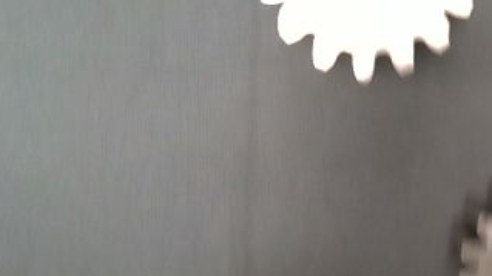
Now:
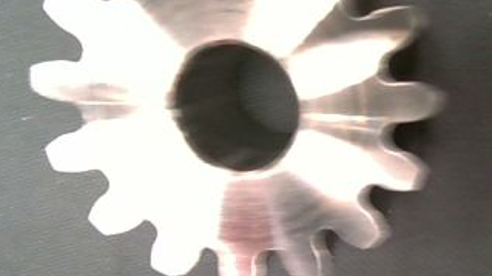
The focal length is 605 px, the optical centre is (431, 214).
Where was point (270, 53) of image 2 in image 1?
out of view
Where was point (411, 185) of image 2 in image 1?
[467, 12]
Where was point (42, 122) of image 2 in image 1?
out of view
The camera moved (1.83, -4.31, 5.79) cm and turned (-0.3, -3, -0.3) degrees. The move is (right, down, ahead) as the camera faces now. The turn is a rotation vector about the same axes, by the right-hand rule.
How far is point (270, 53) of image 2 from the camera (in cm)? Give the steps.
In image 1: out of view, so can't triangulate
Depth ~ 7.5 cm
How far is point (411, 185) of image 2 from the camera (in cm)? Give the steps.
In image 1: (467, 12)
Lens distortion: small
With the camera's turn undone = (467, 12) rotated by (0.3, 3, 0.3) degrees = (500, 8)
Shift in y = 8 - 185 = -177 px
Pixels from centre = 8 - 214 = -206 px
Depth = (focal length * move down - pixels from centre * move ahead) / shift = (605 * (-4.31) - (-206) * 5.79) / (-177) = (-2607.55 - (-1192.74)) / (-177) = -1414.81 / (-177) = 8.0 cm
